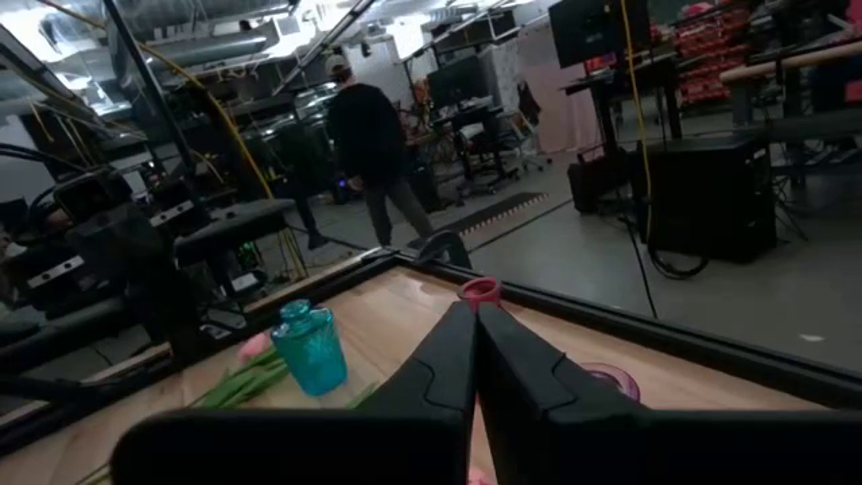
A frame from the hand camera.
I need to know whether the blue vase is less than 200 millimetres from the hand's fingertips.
no
